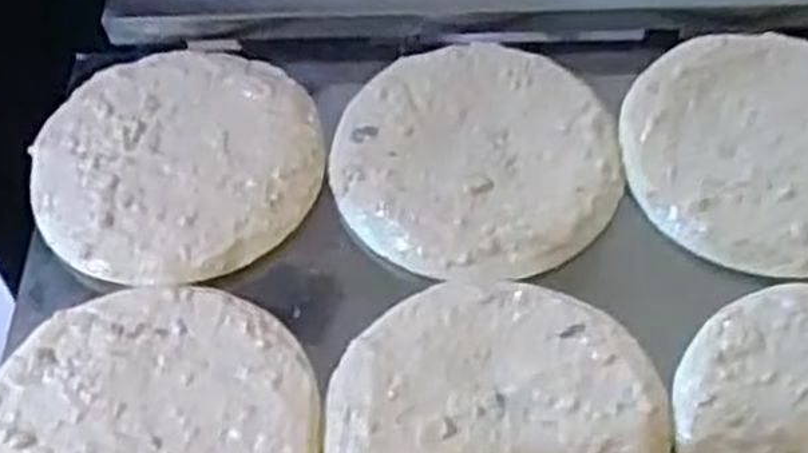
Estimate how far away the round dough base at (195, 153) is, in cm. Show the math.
Opposite edges: (31, 163), (327, 163)
Actual span ≈ 20.5 cm
Span in pixels = 327 - 31 = 296 px
Focal length ≈ 990 px
Distance from the camera = focal length * actual span / span in pixels = 990 * 20.5 / 296 = 68.6 cm
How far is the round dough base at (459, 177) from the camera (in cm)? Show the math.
Opposite edges: (328, 162), (621, 162)
Actual span ≈ 20.5 cm
Span in pixels = 621 - 328 = 293 px
Distance from the camera = focal length * actual span / span in pixels = 990 * 20.5 / 293 = 69.3 cm
